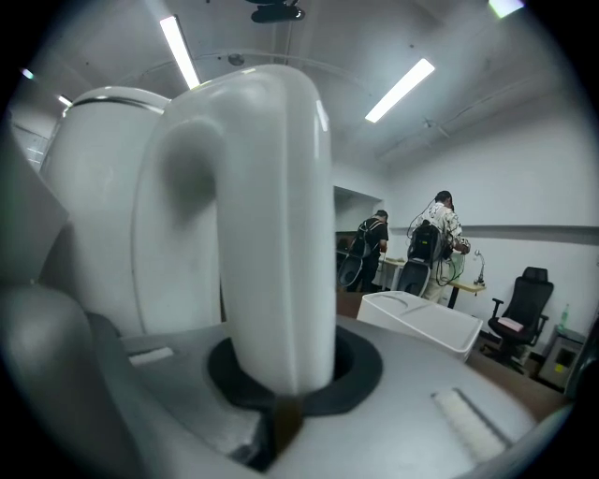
camera depth of the point at (x=365, y=175) ... 294 cm
camera depth of the point at (x=400, y=264) ... 219 cm
camera depth of the point at (x=424, y=249) ... 106 cm
camera depth of the point at (x=361, y=203) ... 428 cm
camera depth of the point at (x=330, y=109) ... 208 cm
camera depth of the point at (x=416, y=181) ... 223 cm
